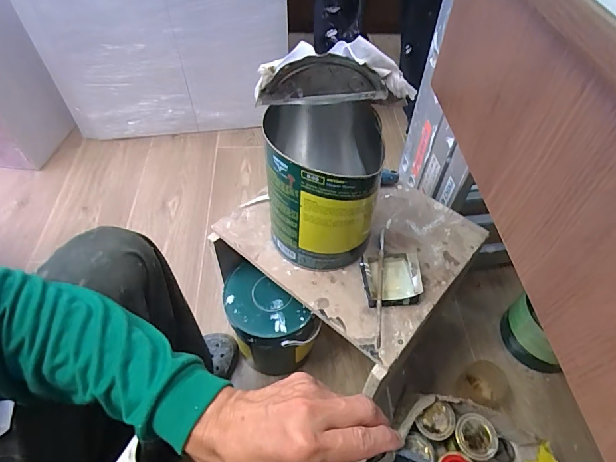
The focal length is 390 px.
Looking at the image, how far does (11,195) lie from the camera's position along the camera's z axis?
3.437 ft

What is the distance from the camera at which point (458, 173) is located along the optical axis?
664 millimetres

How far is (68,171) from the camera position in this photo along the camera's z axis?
111.3cm

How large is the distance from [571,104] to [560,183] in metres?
0.048

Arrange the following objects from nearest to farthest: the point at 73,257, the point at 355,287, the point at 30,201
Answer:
the point at 73,257, the point at 355,287, the point at 30,201

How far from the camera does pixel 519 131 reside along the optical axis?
10.79 inches

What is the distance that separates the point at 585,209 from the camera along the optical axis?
217 millimetres

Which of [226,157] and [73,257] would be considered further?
[226,157]

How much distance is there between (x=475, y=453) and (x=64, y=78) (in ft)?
4.056

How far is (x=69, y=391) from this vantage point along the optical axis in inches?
12.80

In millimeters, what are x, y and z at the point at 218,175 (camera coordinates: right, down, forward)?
(-253, -160, 1127)

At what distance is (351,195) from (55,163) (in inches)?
39.87

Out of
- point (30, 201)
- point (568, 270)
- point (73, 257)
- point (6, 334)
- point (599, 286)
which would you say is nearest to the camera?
point (599, 286)

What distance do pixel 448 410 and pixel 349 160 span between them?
482 mm

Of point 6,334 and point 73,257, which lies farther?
point 73,257

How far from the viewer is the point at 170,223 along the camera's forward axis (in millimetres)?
972

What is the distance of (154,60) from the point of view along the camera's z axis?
1023mm

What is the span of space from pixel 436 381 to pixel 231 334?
440 millimetres

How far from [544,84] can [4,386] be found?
1.531 ft

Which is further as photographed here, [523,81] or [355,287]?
[355,287]

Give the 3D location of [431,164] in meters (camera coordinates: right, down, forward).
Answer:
(0.245, -0.132, 0.755)

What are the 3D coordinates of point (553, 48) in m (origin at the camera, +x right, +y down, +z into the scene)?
(0.153, -0.114, 0.232)

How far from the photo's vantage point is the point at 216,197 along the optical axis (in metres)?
1.095
